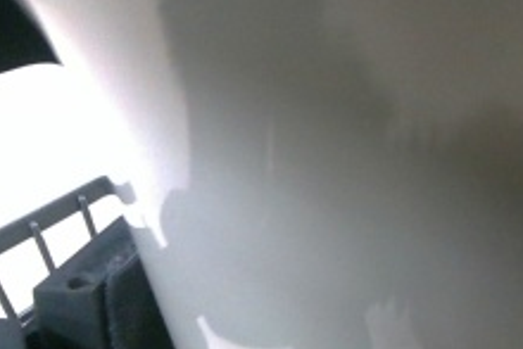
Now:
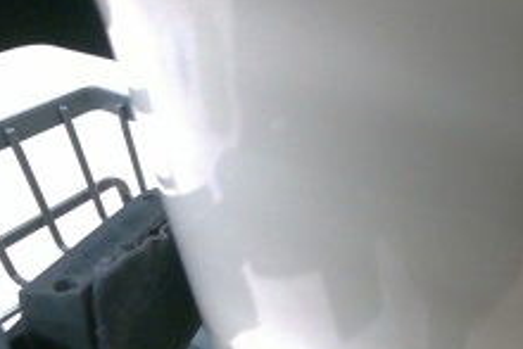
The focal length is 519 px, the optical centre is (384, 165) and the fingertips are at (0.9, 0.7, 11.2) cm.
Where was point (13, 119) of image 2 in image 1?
[38, 212]
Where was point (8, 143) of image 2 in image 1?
[31, 234]
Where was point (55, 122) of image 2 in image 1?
[74, 210]
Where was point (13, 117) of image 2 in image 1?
[37, 210]
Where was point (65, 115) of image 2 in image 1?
[83, 203]
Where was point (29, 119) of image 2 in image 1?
[52, 210]
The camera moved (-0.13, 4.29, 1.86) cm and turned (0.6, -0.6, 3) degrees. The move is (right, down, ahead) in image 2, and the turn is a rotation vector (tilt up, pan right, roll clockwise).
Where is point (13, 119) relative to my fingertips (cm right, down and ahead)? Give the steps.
Match in image 1: (38, 212)
Lens distortion: small
With the camera's turn undone = (38, 212) rotated by (-0.6, 0.6, -3) degrees = (48, 235)
Disparity in y = 235 - 119 = 116 px
Pixels from centre = 235 - 165 = 70 px
Depth = (focal length · move down - pixels from centre · move ahead) / disparity = (519 · 4.29 - 70 · 1.86) / 116 = (2226.51 - 130.2) / 116 = 2096.31 / 116 = 18.1 cm
Right of the camera ≈ -13.1 cm
Down from the camera ≈ -1.6 cm
Offset = (right, down, depth) - fingertips = (-13.1, -1.6, 18.1) - (0.9, 0.7, 11.2) = (-14.0, -2.3, 6.9) cm
Is that point where the fingertips would close? no
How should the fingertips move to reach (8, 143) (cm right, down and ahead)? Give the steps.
Match in image 1: (31, 234)
Lens distortion: small
With the camera's turn undone = (31, 234) rotated by (-0.6, 0.6, -3) degrees = (43, 257)
Disparity in y = 257 - 143 = 114 px
Pixels from centre = 257 - 165 = 92 px
Depth = (focal length · move down - pixels from centre · move ahead) / disparity = (519 · 4.29 - 92 · 1.86) / 114 = (2226.51 - 171.12) / 114 = 2055.39 / 114 = 18.0 cm
Right of the camera ≈ -13.2 cm
Down from the camera ≈ -0.8 cm
Offset = (right, down, depth) - fingertips = (-13.2, -0.8, 18.0) - (0.9, 0.7, 11.2) = (-14.1, -1.5, 6.8) cm
Is that point where the fingertips would close? no
